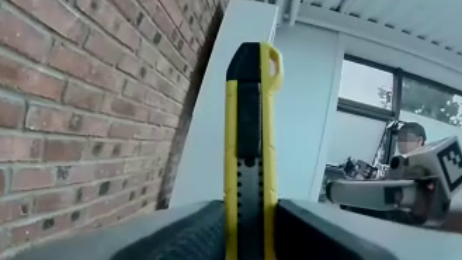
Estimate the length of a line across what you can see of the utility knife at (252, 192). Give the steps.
Actual size ≈ 2.7 cm
Edges: (223, 192), (275, 192)
Apparent size = 275 - 223 = 52 px
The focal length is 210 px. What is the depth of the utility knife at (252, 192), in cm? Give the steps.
Distance = focal length * actual size / apparent size = 210 * 2.7 / 52 = 10.9 cm
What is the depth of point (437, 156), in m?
0.21
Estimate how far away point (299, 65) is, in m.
2.29
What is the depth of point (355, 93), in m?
2.45
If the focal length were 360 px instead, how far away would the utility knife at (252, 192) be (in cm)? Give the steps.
Distance = focal length * actual size / apparent size = 360 * 2.7 / 52 = 18.7 cm
